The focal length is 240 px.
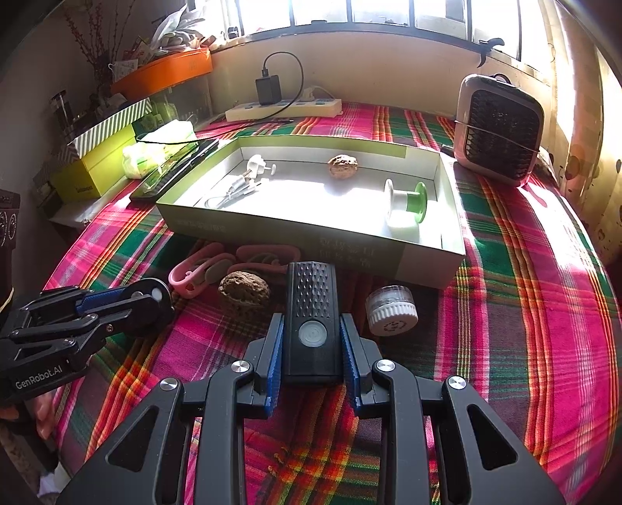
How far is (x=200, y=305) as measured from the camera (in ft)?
0.499

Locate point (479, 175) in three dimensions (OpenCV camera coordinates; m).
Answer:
(0.221, -0.111, 0.239)

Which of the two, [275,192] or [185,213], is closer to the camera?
[185,213]

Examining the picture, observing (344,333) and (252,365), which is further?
(344,333)

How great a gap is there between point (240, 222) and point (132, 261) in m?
0.136

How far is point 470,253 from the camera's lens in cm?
16.1

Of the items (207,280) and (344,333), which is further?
(207,280)

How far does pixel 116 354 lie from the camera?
12.7 centimetres

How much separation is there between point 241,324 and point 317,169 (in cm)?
18.5

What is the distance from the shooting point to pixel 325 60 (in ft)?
1.356

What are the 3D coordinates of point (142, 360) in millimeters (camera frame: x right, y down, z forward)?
(-115, 69, 125)

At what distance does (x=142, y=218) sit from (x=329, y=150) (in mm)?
237

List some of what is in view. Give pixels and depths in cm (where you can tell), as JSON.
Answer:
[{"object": "cream wall", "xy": [388, 69], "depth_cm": 39.1}, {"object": "spool", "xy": [404, 203], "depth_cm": 17.1}, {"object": "white jar", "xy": [390, 309], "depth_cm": 11.4}, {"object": "plaid cloth", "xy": [525, 310]}, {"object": "barred window", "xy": [388, 11]}, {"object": "walnut", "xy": [341, 165], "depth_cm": 21.5}]

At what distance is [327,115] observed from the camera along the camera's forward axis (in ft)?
1.307

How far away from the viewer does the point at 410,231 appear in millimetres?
179

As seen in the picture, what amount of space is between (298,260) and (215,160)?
0.584 ft

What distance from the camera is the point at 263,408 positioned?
0.065m

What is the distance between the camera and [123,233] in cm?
22.4
